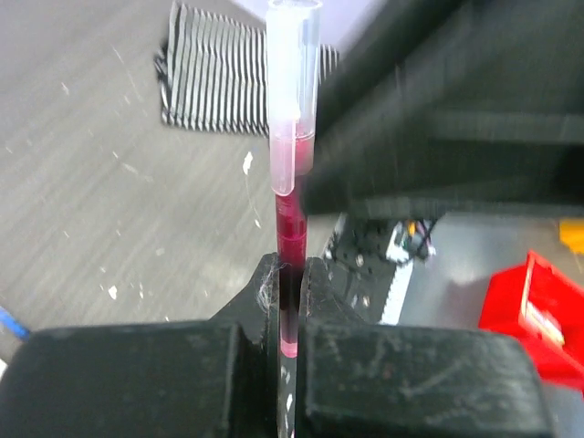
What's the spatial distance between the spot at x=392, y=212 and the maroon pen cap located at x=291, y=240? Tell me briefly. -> Roughly 34 millimeters in a straight line.
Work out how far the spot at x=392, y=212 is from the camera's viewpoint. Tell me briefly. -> 92 millimeters, roughly.
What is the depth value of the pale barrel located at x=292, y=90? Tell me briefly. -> Maybe 78 millimeters.
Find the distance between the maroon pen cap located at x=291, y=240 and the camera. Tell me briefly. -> It's roughly 112 millimeters from the lens.
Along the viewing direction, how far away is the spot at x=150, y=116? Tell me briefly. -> Roughly 474 millimeters from the viewpoint.
